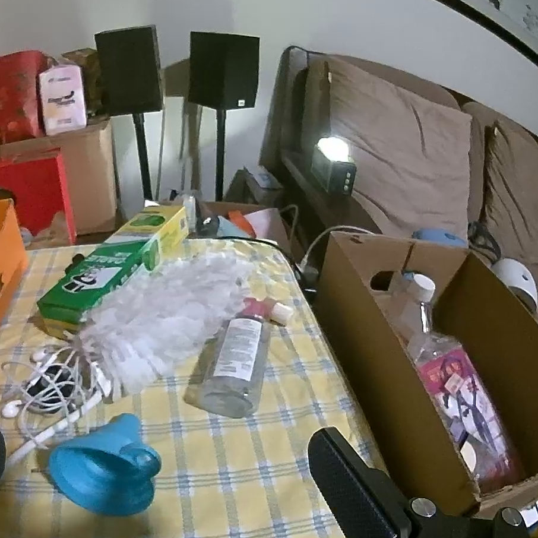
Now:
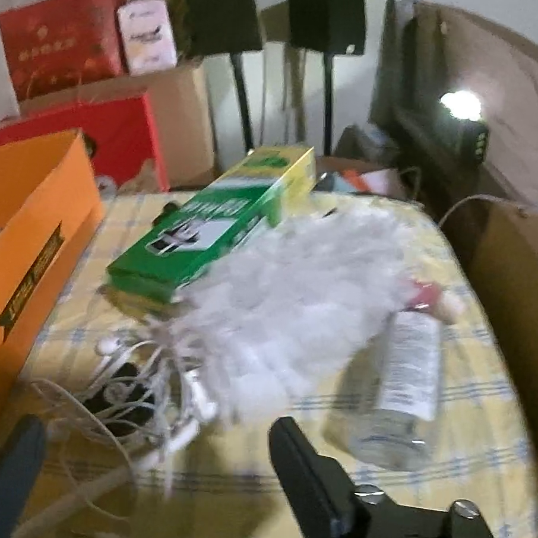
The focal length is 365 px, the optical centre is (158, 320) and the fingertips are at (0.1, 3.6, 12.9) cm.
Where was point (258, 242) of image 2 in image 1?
[136, 281]
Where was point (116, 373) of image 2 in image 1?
[46, 371]
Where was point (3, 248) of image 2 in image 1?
out of view
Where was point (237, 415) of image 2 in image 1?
[123, 385]
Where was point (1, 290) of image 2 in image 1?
out of view
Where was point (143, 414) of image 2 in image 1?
[68, 389]
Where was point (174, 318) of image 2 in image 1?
[82, 330]
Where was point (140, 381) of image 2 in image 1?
[63, 371]
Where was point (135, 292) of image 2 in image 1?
[56, 318]
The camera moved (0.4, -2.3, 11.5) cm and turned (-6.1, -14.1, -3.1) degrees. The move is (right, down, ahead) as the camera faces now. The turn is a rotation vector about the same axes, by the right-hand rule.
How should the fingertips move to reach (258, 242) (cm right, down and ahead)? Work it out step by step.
Same point in image 1: (136, 281)
Lens distortion: too large to triangulate
Estimated depth ≈ 20.0 cm
Right of the camera ≈ 5.7 cm
Down from the camera ≈ -4.5 cm
Offset = (right, down, depth) - fingertips = (5.7, -4.5, 20.0) - (0.1, 3.6, 12.9) = (5.6, -8.1, 7.1) cm
Between the fingers? no
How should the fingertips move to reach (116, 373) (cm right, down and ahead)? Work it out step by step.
Same point in image 1: (46, 371)
Lens distortion: small
Corrected for the turn = (46, 371) rotated by (6.1, 14.1, 3.1) degrees = (138, 327)
Parallax in y = 327 - 373 = -46 px
Pixels from centre = 327 - 320 = 7 px
Depth = (focal length · move down - pixels from centre · move ahead) / parallax = (365 · (-2.3) - 7 · 11.5) / (-46) = (-839.5 - 80.5) / (-46) = -920 / (-46) = 20.0 cm
Right of the camera = (x - centre x) · depth / focal length = (116 - 158) · 20.0 / 365 = -2.3 cm
Down from the camera = (y - centre y) · depth / focal length = (373 - 320) · 20.0 / 365 = 2.9 cm
Offset = (right, down, depth) - fingertips = (-2.3, 2.9, 20.0) - (0.1, 3.6, 12.9) = (-2.4, -0.7, 7.1) cm
Between the fingers? no
